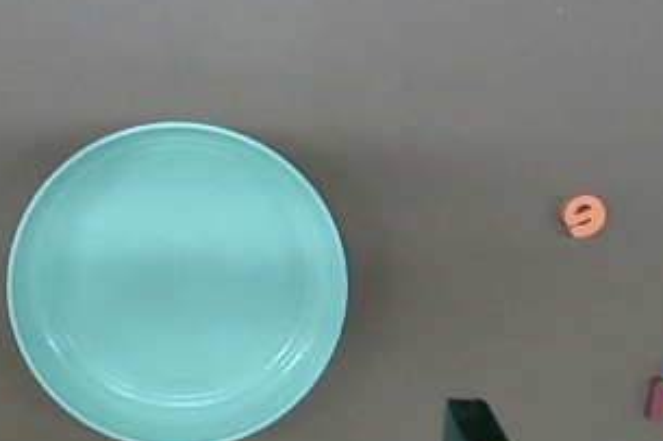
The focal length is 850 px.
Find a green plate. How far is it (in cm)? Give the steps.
Pixel: (179, 285)
Edge pixels: (9, 285), (346, 285)
Apparent size = 346 - 9 = 337 px
True size: about 19.8 cm
Depth = focal length * true size / apparent size = 850 * 19.8 / 337 = 49.9 cm
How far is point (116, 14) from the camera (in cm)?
49.7
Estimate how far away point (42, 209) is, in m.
0.489
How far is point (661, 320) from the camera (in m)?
0.528
